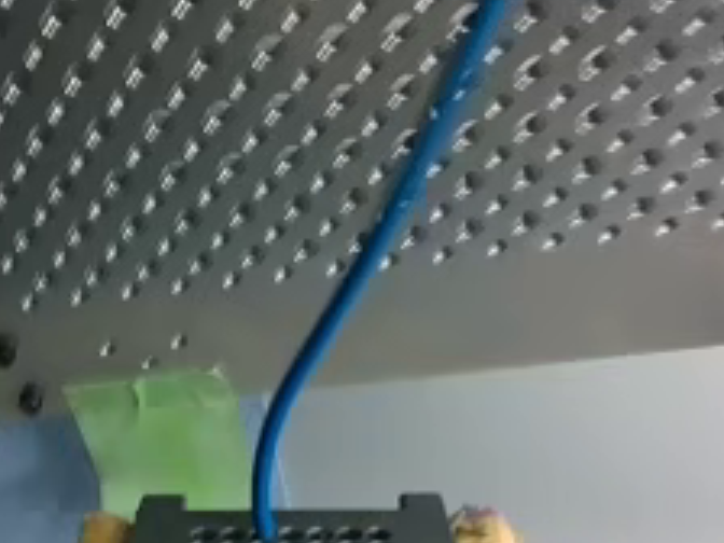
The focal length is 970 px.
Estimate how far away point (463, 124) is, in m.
0.322
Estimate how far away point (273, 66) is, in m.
0.305
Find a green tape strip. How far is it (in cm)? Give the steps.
Pixel: (159, 421)
Opposite edges: (91, 456), (245, 435)
Size in the image = √((245 − 91)² + (456 − 435)²) = 155 px
Real size ≈ 6.8 cm
Depth = focal length × real size / size in the image = 970 × 6.8 / 155 = 42.6 cm
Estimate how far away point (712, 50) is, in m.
0.303
